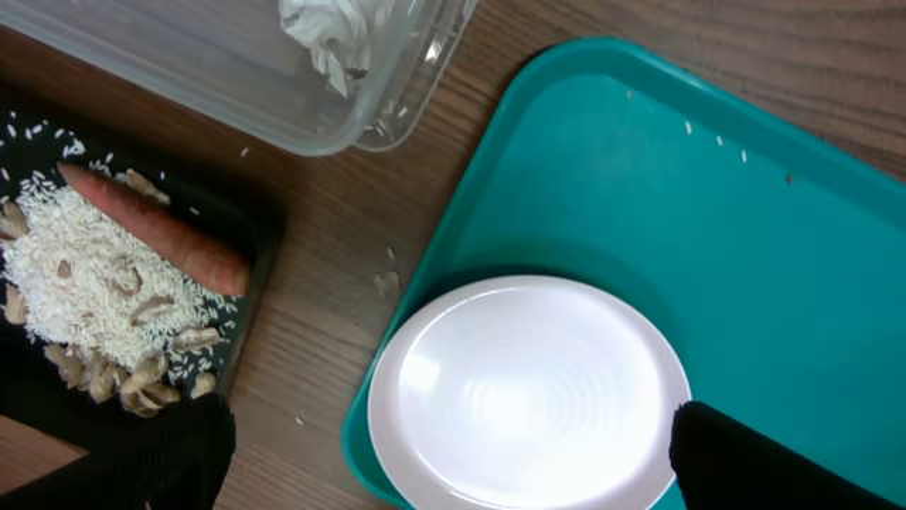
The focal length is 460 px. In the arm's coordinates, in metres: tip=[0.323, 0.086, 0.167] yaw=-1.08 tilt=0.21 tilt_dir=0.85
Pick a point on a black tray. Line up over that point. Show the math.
Black tray: pixel (58, 410)
Going straight down, the gripper lands at: (476, 237)
Error right in the image ≈ -0.277 m
Error up in the image ≈ -0.124 m
Image right, in the arm's axes = (cos(yaw), sin(yaw)) = (cos(-1.08), sin(-1.08)) = (0.471, -0.882)
Image up, in the arm's axes = (-sin(yaw), cos(yaw)) = (0.882, 0.471)
Move = error right × image right + error up × image up = -0.277 × (0.471, -0.882) + (-0.124) × (0.882, 0.471) = (-0.240, 0.186) m
New position = tip + move = (0.323, 0.086) + (-0.240, 0.186) = (0.083, 0.272) m
Length of the move = √((-0.240)² + 0.186²) = 0.304 m
Lined up before the move (within 0.02 m)? 0.304 ≥ 0.02, so no
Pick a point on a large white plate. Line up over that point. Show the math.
Large white plate: pixel (530, 384)
Going straight down, the gripper lands at: (476, 237)
Error right in the image ≈ 0.036 m
Error up in the image ≈ -0.092 m
Image right, in the arm's axes = (cos(yaw), sin(yaw)) = (cos(-1.08), sin(-1.08)) = (0.471, -0.882)
Image up, in the arm's axes = (-sin(yaw), cos(yaw)) = (0.882, 0.471)
Move = error right × image right + error up × image up = 0.036 × (0.471, -0.882) + (-0.092) × (0.882, 0.471) = (-0.064, -0.075) m
New position = tip + move = (0.323, 0.086) + (-0.064, -0.075) = (0.259, 0.011) m
Length of the move = √((-0.064)² + (-0.075)²) = 0.099 m
Lined up before the move (within 0.02 m)? 0.099 ≥ 0.02, so no
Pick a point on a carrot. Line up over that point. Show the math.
Carrot: pixel (200, 255)
Going straight down, the gripper lands at: (476, 237)
Error right in the image ≈ -0.150 m
Error up in the image ≈ -0.008 m
Image right, in the arm's axes = (cos(yaw), sin(yaw)) = (cos(-1.08), sin(-1.08)) = (0.471, -0.882)
Image up, in the arm's axes = (-sin(yaw), cos(yaw)) = (0.882, 0.471)
Move = error right × image right + error up × image up = -0.150 × (0.471, -0.882) + (-0.008) × (0.882, 0.471) = (-0.078, 0.129) m
New position = tip + move = (0.323, 0.086) + (-0.078, 0.129) = (0.245, 0.215) m
Length of the move = √((-0.078)² + 0.129²) = 0.151 m
Lined up before the move (within 0.02 m)? 0.151 ≥ 0.02, so no
